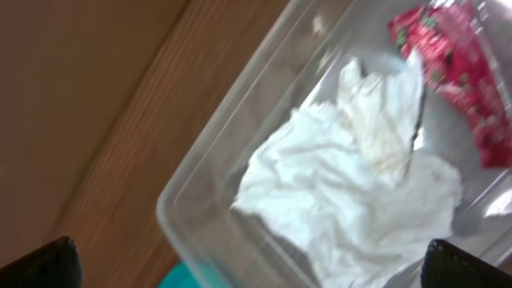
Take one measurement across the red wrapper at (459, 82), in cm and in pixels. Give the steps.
Physical size: about 13.0 cm
Endpoints: (426, 6), (496, 166)
Size in pixels = sqrt((496 - 426)^2 + (166 - 6)^2) = 175 px
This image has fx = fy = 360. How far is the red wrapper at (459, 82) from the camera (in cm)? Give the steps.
Depth = focal length * physical size / size in pixels = 360 * 13.0 / 175 = 26.7 cm
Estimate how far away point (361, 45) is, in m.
0.32
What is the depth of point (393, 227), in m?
0.28
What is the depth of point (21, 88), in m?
0.36
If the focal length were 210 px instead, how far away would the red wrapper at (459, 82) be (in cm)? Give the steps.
Depth = focal length * physical size / size in pixels = 210 * 13.0 / 175 = 15.6 cm
